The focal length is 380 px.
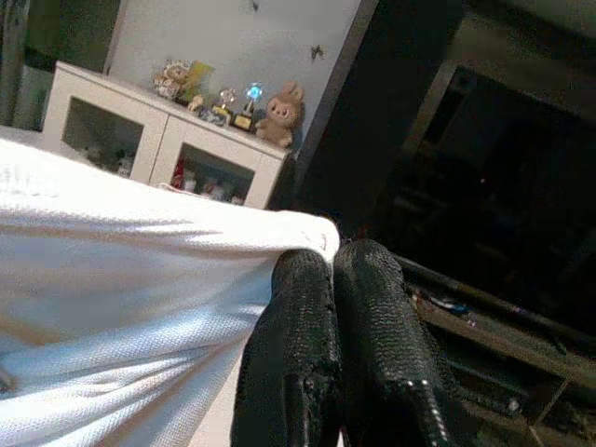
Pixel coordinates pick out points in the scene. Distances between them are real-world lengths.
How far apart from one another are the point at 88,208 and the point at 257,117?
4.519ft

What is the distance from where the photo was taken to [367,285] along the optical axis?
0.073 m

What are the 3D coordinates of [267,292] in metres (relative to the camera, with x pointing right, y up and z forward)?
(-0.008, -0.019, 0.097)

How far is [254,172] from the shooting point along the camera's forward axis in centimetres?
120.4

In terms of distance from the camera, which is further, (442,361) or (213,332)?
(213,332)

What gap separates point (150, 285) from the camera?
0.310 feet

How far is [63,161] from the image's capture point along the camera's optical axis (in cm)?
8.2

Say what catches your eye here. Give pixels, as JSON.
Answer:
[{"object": "white glass-door cabinet", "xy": [158, 140]}]

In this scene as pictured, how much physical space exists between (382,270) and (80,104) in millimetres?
1339

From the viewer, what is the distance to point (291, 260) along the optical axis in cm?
8.3

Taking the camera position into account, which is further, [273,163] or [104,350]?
[273,163]

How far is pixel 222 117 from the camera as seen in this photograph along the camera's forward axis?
1.130m

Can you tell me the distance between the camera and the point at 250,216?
0.094m

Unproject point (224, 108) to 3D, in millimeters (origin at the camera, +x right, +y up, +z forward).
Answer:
(-266, 406, 1364)

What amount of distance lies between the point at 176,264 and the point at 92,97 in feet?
4.070

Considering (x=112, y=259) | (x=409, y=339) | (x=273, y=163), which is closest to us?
(x=409, y=339)

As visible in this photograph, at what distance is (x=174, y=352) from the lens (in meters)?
0.102

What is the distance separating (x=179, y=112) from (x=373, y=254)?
3.726ft
